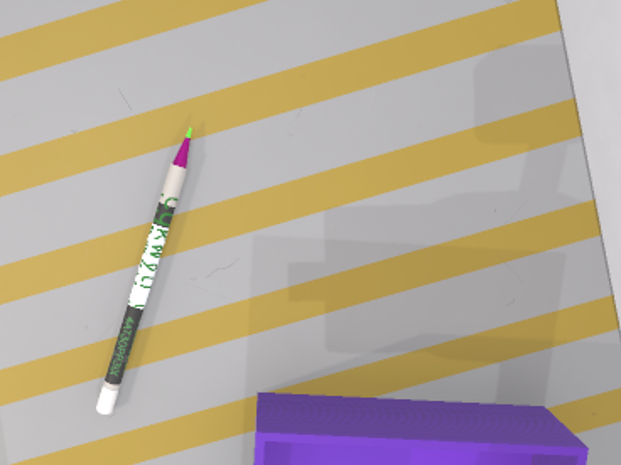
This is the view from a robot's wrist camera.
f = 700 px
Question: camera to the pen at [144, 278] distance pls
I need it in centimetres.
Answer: 31.9

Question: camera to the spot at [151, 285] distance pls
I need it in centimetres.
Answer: 32.3

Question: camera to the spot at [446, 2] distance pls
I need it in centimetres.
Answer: 32.0

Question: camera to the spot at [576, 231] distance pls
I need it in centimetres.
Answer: 33.7

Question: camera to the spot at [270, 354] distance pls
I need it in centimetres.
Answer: 33.5

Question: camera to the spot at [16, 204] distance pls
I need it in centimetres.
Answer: 31.9

